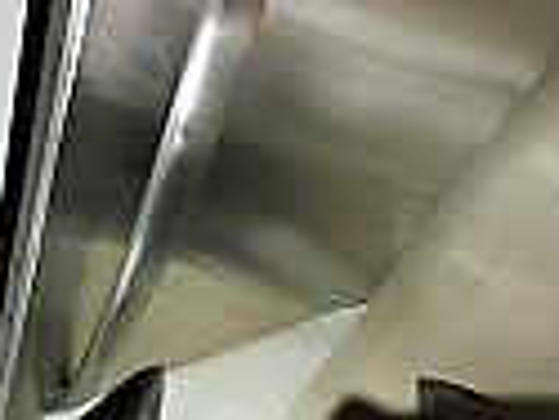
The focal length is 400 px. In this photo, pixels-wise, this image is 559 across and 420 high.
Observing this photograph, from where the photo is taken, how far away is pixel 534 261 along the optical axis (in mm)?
788

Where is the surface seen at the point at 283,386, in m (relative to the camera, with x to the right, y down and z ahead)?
(0.009, 0.439, 1.007)

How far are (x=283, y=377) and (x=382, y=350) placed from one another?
0.247m

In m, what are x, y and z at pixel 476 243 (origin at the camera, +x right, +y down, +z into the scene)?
(0.393, 0.068, 0.856)

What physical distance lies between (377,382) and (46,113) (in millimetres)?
997

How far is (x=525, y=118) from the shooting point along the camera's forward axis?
2.623 ft

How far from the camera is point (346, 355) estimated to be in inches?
42.75

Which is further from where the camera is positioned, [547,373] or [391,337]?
[391,337]

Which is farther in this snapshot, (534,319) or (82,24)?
(534,319)

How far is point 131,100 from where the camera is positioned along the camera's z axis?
0.702 feet

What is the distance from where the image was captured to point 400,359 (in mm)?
964

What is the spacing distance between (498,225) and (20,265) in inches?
32.55

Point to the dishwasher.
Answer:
[337, 167]

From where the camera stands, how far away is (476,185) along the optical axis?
85.9 cm

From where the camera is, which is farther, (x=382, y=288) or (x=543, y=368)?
(x=382, y=288)

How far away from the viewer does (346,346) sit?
1.086 meters

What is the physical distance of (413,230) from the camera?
77.8 cm

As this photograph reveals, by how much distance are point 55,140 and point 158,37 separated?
78 mm
